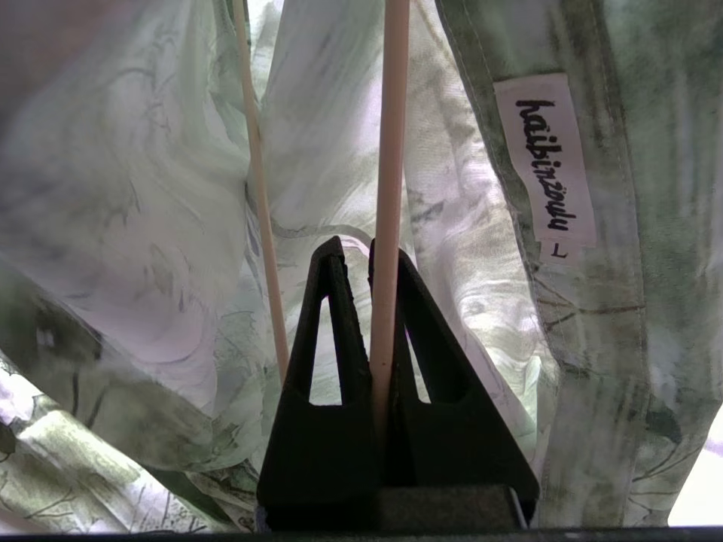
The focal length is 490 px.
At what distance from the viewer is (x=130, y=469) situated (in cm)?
28.4

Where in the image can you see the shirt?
[139, 187]

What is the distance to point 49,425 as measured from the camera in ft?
0.949

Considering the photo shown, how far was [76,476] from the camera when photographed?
0.925 feet

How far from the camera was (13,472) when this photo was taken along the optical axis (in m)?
0.290

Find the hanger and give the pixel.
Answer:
[388, 187]

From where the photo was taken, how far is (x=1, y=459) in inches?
11.56

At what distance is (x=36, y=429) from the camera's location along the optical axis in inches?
11.31

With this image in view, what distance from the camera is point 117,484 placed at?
0.279 metres
